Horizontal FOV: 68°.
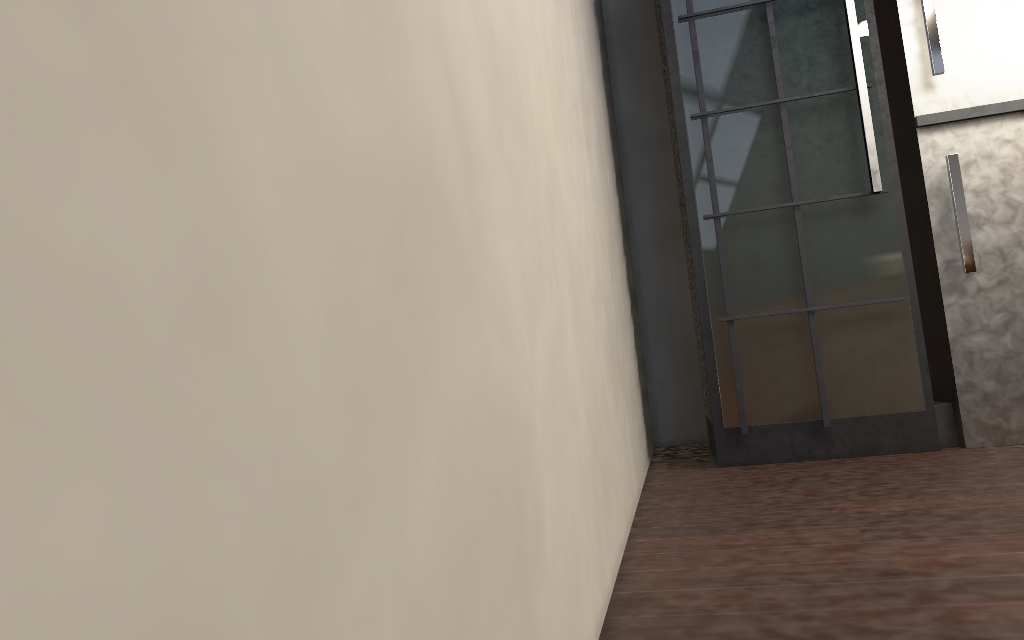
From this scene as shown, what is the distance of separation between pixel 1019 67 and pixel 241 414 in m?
3.266

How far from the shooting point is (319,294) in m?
0.358

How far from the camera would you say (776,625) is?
110.6 centimetres

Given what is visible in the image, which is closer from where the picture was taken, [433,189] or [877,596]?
[433,189]

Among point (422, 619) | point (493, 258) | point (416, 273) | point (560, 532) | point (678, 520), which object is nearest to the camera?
point (422, 619)

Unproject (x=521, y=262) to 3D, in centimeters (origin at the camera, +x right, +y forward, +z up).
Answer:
(1.1, 87.6, 6.7)

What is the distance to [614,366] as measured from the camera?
2012mm

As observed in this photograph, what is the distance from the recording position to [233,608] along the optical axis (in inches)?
10.39

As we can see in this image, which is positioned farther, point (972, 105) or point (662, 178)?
point (662, 178)

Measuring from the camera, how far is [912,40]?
2.814m

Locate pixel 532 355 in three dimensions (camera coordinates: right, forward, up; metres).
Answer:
(0.024, 0.874, -0.041)

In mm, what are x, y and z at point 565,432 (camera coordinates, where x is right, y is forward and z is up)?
(74, 1047, -157)

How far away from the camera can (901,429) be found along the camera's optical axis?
8.978 feet

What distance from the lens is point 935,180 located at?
108.88 inches

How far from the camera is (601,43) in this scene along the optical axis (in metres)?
3.513

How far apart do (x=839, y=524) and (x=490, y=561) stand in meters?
1.383

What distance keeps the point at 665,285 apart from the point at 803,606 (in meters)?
2.849

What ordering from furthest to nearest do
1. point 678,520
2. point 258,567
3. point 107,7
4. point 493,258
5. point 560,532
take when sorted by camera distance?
point 678,520, point 560,532, point 493,258, point 258,567, point 107,7

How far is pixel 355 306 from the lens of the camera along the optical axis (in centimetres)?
39.8

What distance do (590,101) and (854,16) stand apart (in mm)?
1202

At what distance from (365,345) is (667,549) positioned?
55.03 inches

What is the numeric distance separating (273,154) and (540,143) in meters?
0.852

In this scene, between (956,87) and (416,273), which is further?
(956,87)
